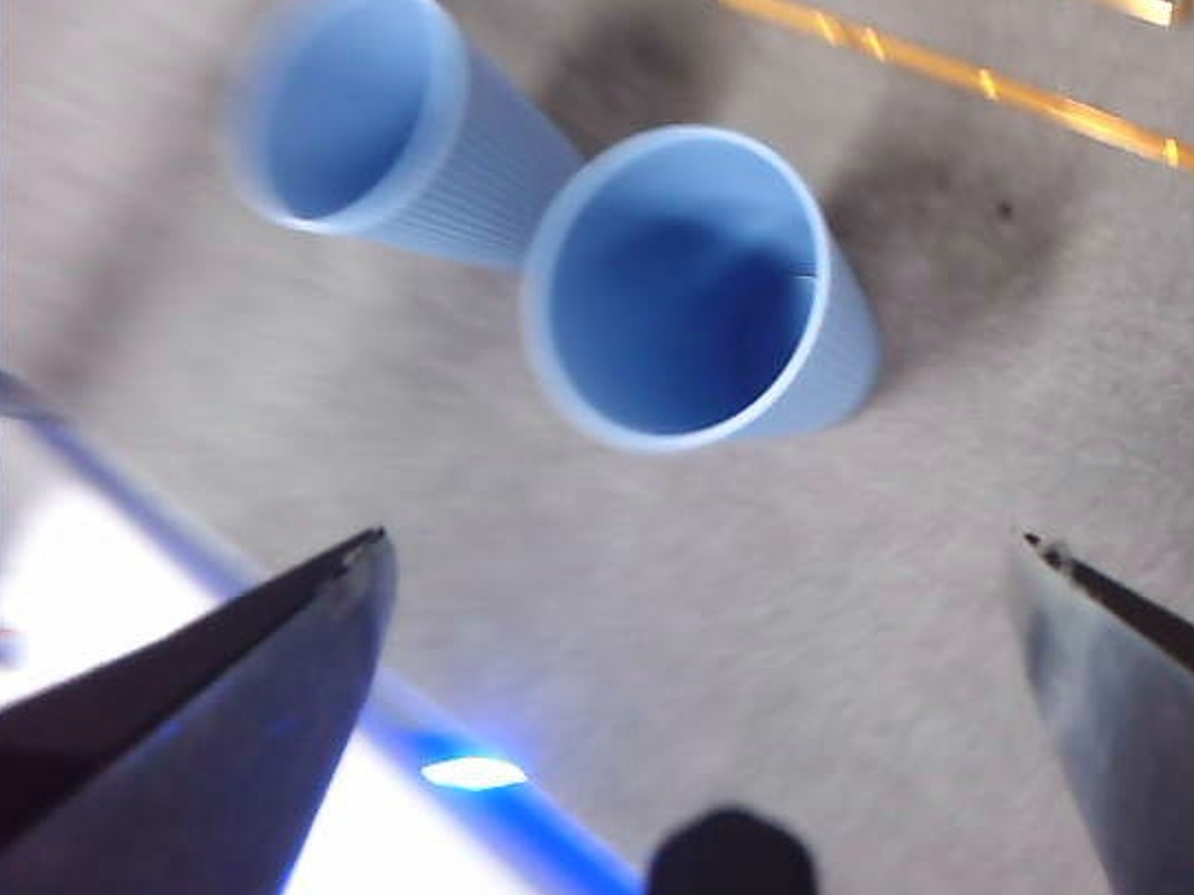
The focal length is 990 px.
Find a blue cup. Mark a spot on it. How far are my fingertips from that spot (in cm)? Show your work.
Where the fingertips would meet: at (717, 555), depth ≈ 13.4 cm
Blue cup: at (379, 129), depth ≈ 35.3 cm
Forward = object depth - fingertip depth = 35.3 - 13.4 = 21.9 cm
Right of the fingertips ≈ -12.0 cm
Down from the fingertips ≈ -10.9 cm
Straight-line distance = sqrt(forward^2 + right^2 + down^2) = sqrt(21.9^2 + (-12.0)^2 + (-10.9)^2) = 27.2 cm
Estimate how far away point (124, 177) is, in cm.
49.5
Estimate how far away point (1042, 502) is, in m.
0.309
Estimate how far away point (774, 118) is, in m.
0.367
